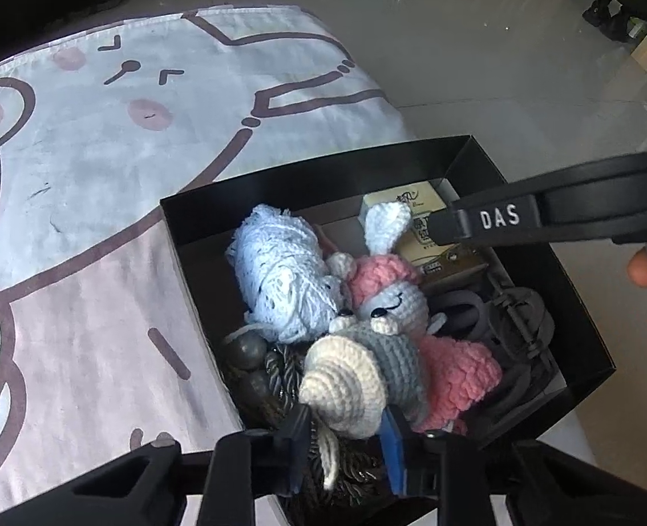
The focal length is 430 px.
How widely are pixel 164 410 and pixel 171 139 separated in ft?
0.641

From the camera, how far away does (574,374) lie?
220 mm

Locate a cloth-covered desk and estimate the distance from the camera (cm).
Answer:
[63,185], 26.2 cm

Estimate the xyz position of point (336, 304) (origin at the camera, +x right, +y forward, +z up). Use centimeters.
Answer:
(0.6, 19.2, -1.9)

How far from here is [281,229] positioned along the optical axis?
207 millimetres

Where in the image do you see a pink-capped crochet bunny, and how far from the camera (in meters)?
[393, 293], 0.206 meters

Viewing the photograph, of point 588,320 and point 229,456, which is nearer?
point 229,456

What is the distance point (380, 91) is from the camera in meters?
0.382

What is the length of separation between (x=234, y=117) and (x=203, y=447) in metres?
0.241

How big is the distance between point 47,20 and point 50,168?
1.997 feet

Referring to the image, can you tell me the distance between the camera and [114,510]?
60mm

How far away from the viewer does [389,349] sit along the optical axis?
166 mm

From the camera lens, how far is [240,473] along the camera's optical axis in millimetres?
79

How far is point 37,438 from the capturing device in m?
0.183

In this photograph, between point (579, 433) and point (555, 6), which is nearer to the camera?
point (579, 433)

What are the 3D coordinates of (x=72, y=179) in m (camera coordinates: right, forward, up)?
(-0.180, 0.266, 0.065)

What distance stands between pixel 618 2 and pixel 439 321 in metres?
1.729

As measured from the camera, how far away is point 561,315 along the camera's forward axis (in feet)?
0.735

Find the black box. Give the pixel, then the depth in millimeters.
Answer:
(519,265), 250 millimeters

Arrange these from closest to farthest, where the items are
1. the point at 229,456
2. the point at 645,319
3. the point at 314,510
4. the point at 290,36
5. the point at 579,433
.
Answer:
the point at 229,456
the point at 314,510
the point at 579,433
the point at 290,36
the point at 645,319
